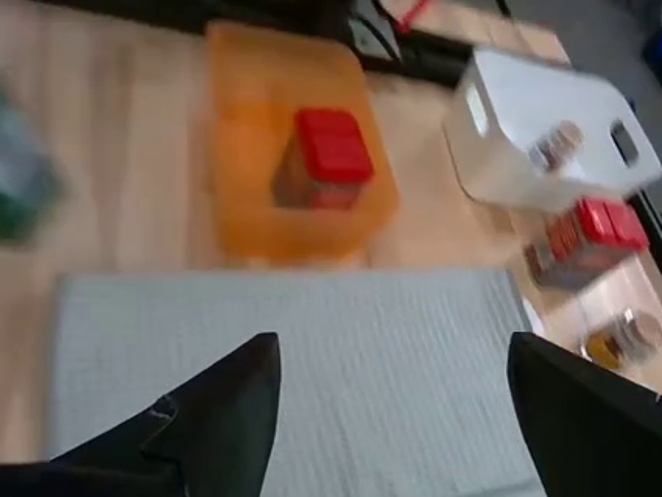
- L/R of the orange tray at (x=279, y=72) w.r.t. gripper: Left
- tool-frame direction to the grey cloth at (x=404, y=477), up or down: Down
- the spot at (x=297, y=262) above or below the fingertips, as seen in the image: Above
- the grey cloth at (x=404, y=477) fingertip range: 9.7 inches
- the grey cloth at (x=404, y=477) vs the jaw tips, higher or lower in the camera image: Lower
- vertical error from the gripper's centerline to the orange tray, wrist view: Up 2.5 inches
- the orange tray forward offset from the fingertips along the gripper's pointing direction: 15.7 inches
